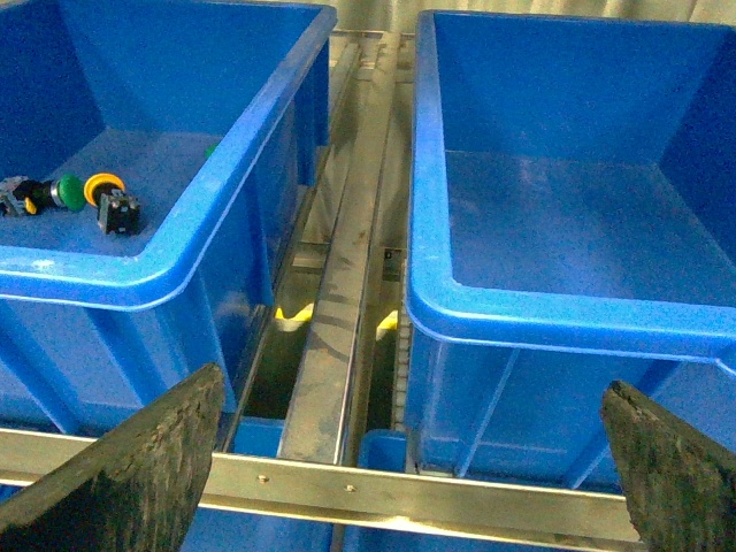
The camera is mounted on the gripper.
The surface at (421, 197) and the surface at (421, 234): distance in centimeters? Tell me briefly.

It comes to 3.2 cm.

I'd like the distance from the camera to the surface at (474, 229). I need it in centimeters. Tell me briefly.

It's about 51.3 cm away.

Distance of the surface at (267, 91) from the lens in centimeters? Tell me briefly.

Close to 32.4 cm.

